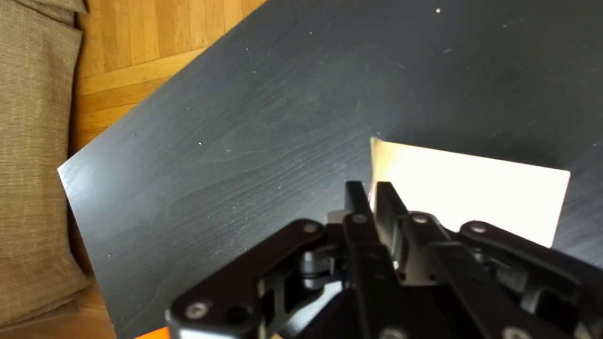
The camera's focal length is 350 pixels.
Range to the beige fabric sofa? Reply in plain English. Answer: 0.884 meters from the camera.
